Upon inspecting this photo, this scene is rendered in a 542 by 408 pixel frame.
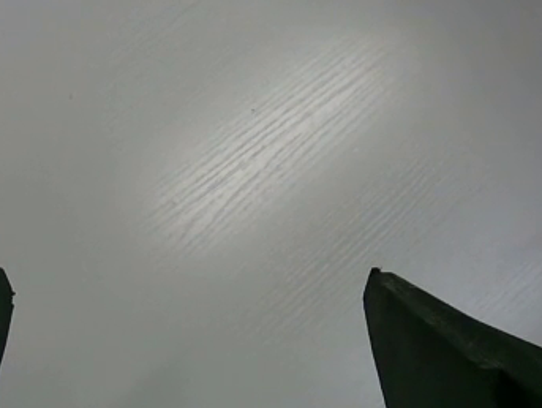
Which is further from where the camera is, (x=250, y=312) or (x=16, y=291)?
(x=250, y=312)

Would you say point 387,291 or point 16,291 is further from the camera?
point 16,291

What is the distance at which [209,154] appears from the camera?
15.75 inches

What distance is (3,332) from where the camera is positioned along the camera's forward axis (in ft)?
0.46

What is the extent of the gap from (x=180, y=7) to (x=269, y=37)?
0.205 ft

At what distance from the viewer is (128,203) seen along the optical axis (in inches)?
15.10

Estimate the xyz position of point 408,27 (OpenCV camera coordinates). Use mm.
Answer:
(95, -124, 446)

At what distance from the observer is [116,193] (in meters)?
0.38

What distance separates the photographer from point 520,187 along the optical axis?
448 millimetres

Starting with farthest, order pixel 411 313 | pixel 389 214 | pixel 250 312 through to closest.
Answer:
1. pixel 389 214
2. pixel 250 312
3. pixel 411 313

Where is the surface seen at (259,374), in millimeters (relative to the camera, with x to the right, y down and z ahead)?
(-8, 107, 388)

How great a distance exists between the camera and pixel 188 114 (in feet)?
1.31

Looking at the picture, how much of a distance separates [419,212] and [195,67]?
0.18 metres

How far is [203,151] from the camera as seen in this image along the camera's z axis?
39.9 centimetres

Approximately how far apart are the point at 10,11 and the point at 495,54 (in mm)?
335

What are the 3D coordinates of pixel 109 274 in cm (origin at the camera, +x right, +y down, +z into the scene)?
(-10.0, 4.3, 37.5)

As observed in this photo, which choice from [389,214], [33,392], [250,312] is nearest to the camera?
[33,392]

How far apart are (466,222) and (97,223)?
0.812ft

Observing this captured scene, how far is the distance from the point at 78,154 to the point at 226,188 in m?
0.10

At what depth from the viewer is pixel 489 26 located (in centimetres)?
46.0

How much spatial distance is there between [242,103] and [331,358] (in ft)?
0.57

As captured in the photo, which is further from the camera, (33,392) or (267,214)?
(267,214)

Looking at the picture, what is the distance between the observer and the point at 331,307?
0.41m
